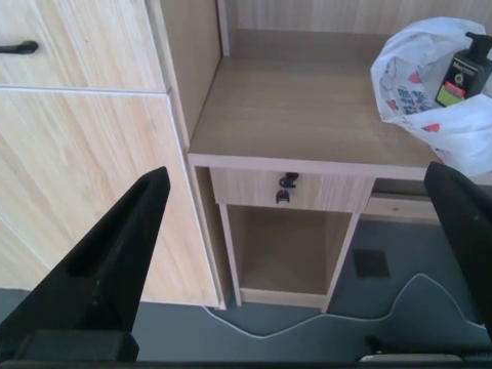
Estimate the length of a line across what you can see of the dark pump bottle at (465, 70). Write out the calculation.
True size ≈ 6.1 cm
Opposite edges: (451, 63), (485, 81)
Size in the image = √((485 − 451)² + (81 − 63)²) = 38 px
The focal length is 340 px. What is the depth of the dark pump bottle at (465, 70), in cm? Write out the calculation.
Distance from the camera = focal length × true size / size in the image = 340 × 6.1 / 38 = 54.6 cm
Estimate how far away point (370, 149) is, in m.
0.536
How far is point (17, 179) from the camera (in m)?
0.600
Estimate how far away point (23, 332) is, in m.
0.068
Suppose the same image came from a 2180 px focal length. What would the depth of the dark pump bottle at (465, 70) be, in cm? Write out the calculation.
Distance from the camera = focal length × true size / size in the image = 2180 × 6.1 / 38 = 349.9 cm
